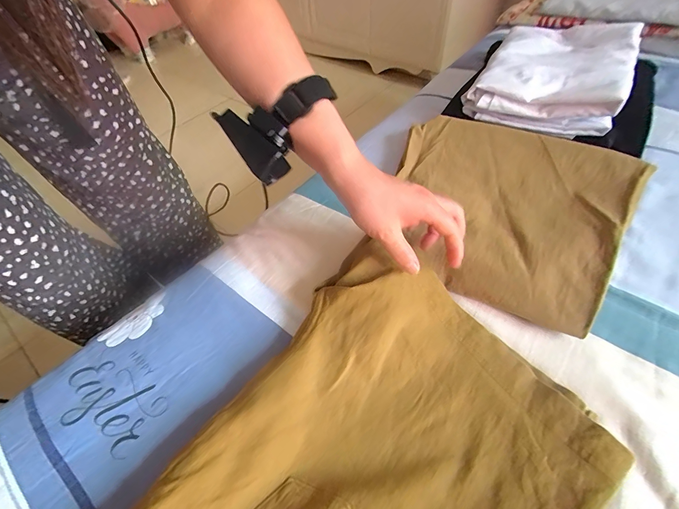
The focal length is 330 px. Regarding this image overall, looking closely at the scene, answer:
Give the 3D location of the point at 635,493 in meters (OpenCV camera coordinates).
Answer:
(0.214, 0.173, 0.235)

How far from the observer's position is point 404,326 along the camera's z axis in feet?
1.010

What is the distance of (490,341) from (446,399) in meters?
0.071

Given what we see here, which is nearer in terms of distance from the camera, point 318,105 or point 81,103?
point 318,105

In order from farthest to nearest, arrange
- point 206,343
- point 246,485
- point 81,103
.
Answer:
1. point 81,103
2. point 206,343
3. point 246,485

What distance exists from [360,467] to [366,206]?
0.690 feet

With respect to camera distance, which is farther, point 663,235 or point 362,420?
point 663,235

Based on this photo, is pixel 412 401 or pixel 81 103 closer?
pixel 412 401

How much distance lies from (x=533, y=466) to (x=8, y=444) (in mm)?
434

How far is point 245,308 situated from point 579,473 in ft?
1.040

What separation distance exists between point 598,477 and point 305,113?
35.2 cm

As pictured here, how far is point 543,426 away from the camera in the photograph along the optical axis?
0.843 feet

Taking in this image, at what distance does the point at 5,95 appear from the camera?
376 millimetres

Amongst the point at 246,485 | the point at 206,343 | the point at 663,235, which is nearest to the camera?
the point at 246,485

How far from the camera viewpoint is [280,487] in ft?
0.809

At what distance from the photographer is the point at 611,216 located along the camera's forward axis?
13.76 inches

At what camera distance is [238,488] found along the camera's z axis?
23.3 cm

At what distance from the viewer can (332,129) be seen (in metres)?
0.284

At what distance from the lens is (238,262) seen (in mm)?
400

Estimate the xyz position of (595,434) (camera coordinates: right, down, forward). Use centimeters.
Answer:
(19.2, 13.5, 24.4)

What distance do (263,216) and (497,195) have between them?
1.032 ft

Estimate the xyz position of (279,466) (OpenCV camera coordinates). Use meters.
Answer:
(-0.046, 0.162, 0.249)

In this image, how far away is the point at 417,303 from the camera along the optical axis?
32.0 centimetres
